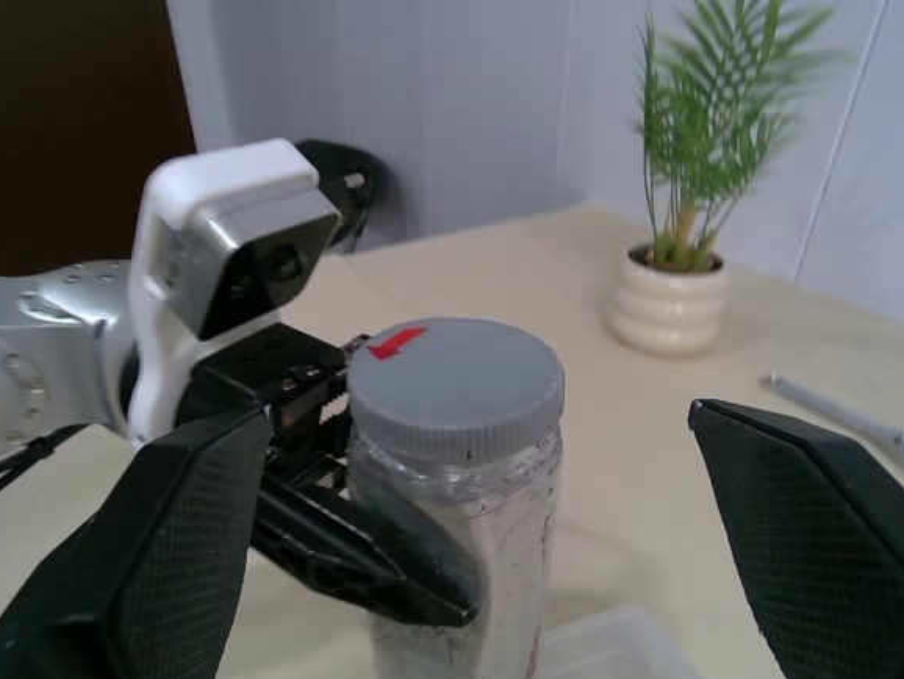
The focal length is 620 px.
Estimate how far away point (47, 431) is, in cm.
22.4
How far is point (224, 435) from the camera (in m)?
0.08
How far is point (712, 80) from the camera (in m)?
0.45
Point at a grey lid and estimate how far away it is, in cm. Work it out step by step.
Location: (466, 390)
Edges: (349, 390), (563, 390)
Size in the image = 563 - 349 = 214 px
True size: about 4.7 cm
Distance from the camera = focal length * true size / size in the image = 620 * 4.7 / 214 = 13.6 cm
